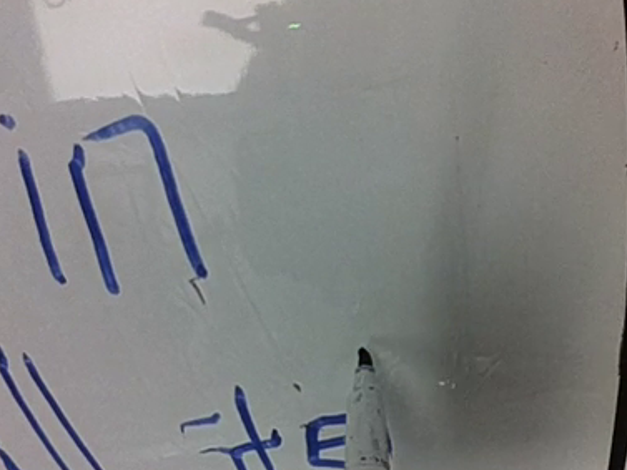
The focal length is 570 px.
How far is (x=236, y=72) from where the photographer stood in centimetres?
11.3

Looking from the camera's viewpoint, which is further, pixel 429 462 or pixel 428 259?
pixel 429 462

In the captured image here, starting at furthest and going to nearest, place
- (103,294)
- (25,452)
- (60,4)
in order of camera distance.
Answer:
1. (25,452)
2. (103,294)
3. (60,4)

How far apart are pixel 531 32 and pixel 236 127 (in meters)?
0.063

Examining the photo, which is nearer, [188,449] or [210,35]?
[210,35]

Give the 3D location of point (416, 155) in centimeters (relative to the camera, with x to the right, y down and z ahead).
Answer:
(2.1, -1.7, 11.8)

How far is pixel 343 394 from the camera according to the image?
0.141 meters

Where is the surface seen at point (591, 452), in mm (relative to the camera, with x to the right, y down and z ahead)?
(81, 63, 145)

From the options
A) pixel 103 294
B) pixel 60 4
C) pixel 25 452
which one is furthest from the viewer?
pixel 25 452

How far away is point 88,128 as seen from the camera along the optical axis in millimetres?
119

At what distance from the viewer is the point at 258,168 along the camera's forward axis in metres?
0.121

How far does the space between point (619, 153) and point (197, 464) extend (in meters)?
0.138

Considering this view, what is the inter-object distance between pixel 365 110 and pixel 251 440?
0.303 ft

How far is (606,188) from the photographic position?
4.60 inches

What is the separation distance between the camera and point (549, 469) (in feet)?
0.484

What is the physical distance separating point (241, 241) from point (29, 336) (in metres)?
0.067

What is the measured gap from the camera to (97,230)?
128mm

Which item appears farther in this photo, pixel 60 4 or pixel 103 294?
pixel 103 294

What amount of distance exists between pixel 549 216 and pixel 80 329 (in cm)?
11.8

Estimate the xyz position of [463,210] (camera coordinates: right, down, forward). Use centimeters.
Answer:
(3.2, -0.6, 12.2)

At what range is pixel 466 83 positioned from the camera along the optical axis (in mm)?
111

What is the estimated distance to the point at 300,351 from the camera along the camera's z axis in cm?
13.7
